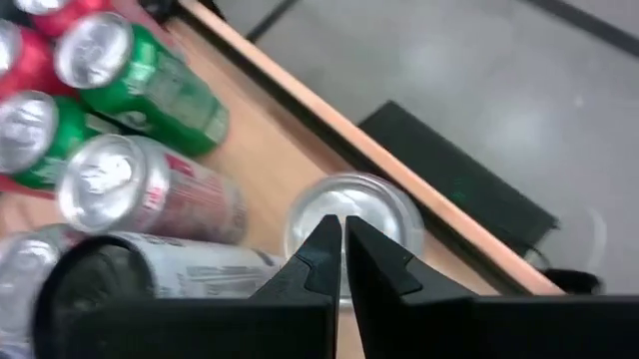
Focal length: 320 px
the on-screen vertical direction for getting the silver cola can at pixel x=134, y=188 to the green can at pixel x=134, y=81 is up
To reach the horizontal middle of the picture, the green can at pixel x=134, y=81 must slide right.
